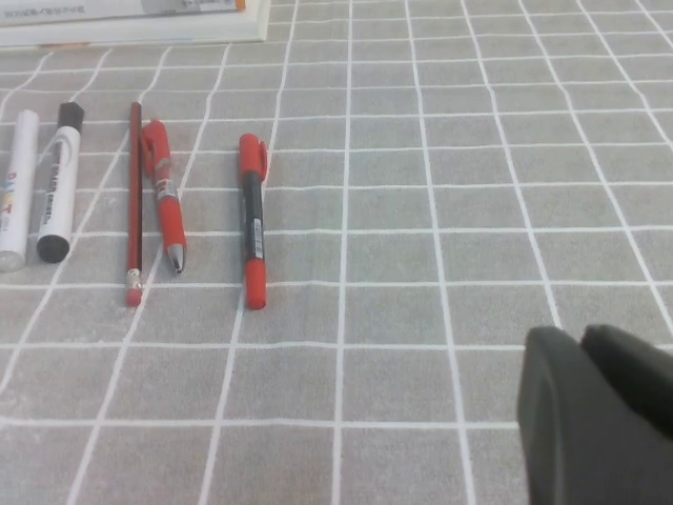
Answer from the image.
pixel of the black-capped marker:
(59, 179)
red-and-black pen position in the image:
(252, 216)
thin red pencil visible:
true
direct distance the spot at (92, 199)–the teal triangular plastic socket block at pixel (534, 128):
no teal triangular plastic socket block in this image
